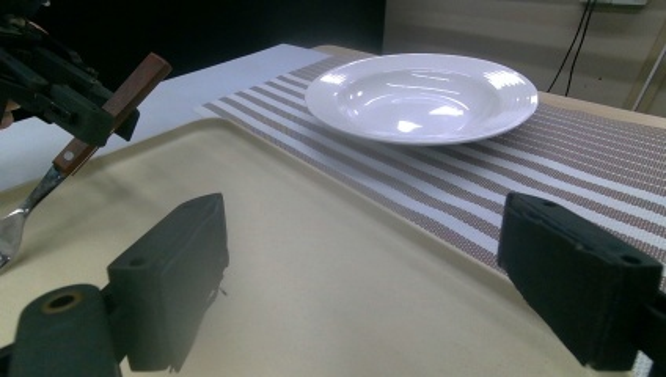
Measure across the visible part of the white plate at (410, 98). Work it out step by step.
Physical span ≈ 20.2 cm
Edge pixels: (305, 98), (536, 98)
Apparent span = 536 − 305 = 231 px
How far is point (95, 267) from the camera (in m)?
0.214
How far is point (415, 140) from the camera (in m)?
0.246
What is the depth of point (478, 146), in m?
0.298
